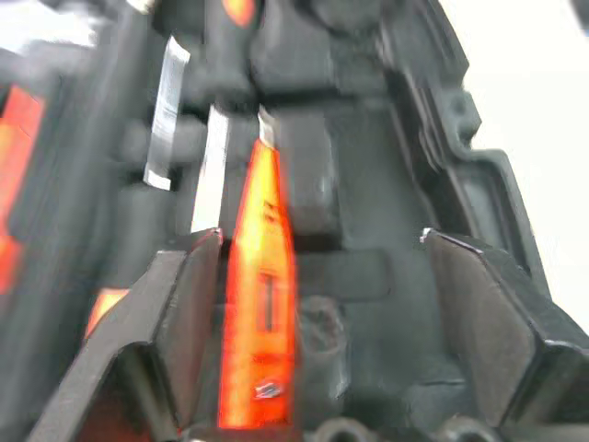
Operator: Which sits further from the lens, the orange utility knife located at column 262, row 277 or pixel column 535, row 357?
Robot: the orange utility knife located at column 262, row 277
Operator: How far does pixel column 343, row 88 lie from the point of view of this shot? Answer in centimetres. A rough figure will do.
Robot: 15 cm
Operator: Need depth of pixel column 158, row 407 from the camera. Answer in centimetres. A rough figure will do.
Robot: 7 cm
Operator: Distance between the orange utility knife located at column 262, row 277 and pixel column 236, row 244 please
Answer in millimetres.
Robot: 15 mm
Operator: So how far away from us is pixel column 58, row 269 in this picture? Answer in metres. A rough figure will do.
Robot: 0.11 m
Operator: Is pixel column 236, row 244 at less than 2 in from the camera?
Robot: no
